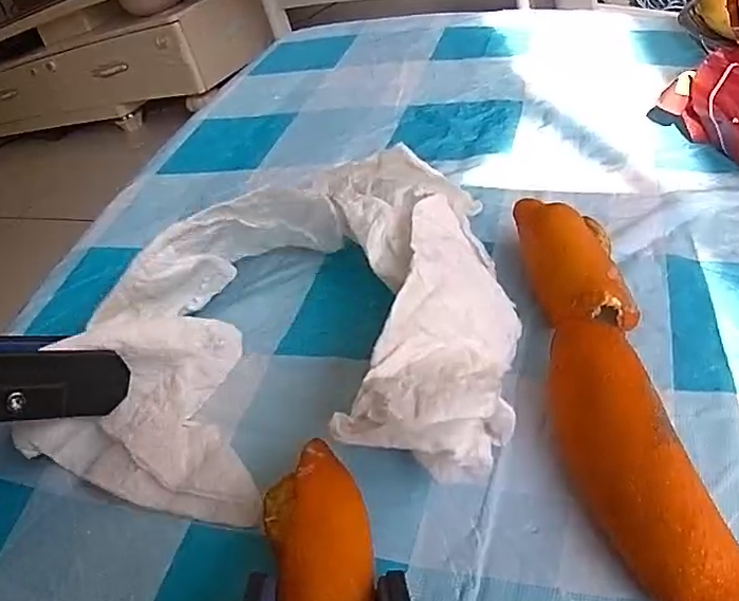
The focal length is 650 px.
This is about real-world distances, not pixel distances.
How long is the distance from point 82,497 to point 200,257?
8.2cm

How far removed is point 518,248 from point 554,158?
0.06m

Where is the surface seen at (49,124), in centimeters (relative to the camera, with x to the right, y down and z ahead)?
(-96.8, -59.1, 180.3)

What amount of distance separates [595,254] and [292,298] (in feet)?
0.31

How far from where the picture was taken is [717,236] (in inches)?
7.60

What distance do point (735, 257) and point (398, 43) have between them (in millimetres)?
255

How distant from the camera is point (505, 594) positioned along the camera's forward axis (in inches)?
4.65

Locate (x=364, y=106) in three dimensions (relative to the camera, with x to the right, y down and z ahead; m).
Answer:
(-0.002, -0.097, 0.312)

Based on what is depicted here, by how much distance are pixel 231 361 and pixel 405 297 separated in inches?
2.51

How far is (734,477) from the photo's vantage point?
0.13 meters

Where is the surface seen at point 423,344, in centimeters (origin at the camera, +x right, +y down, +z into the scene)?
(1.2, 0.9, 14.2)

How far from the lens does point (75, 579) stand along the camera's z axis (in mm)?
138

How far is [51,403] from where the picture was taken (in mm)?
150

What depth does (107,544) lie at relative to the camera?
14.5 cm

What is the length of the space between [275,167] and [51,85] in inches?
68.52

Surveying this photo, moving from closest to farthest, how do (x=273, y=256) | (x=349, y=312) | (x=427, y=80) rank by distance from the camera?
(x=349, y=312)
(x=273, y=256)
(x=427, y=80)

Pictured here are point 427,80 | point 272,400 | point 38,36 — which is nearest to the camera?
point 272,400

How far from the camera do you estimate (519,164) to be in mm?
244

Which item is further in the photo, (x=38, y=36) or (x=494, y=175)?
(x=38, y=36)

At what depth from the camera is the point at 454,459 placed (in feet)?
0.43

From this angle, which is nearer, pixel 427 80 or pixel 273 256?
pixel 273 256

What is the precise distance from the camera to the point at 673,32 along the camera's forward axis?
1.105ft

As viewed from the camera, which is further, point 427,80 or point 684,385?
point 427,80
